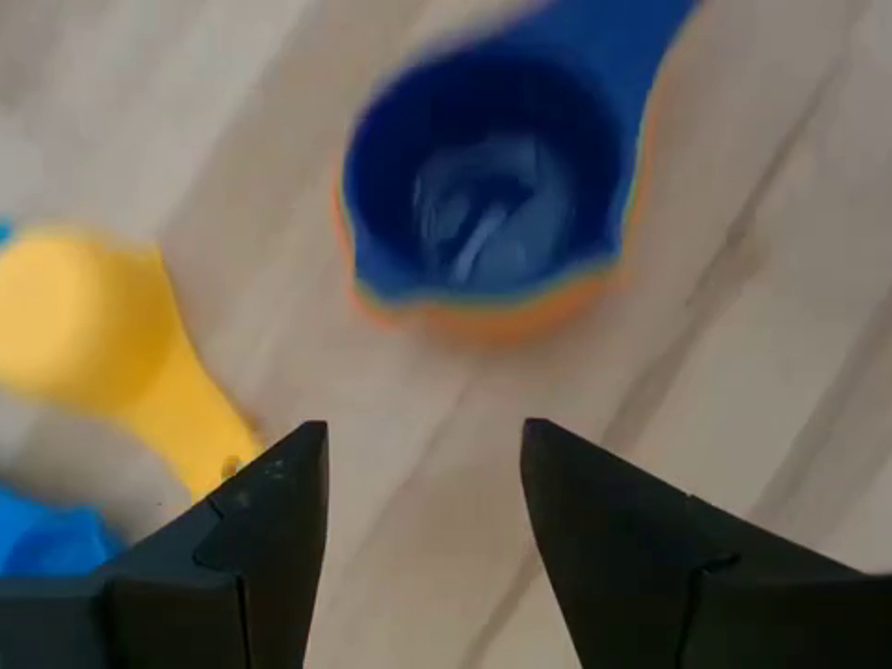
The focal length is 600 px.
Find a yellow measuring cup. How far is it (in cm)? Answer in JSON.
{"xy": [78, 337], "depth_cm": 20.5}
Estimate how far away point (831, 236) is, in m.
0.192
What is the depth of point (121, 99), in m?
0.266
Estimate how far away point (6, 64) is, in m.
0.285
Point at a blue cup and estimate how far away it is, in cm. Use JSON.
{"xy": [491, 170], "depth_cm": 19.3}
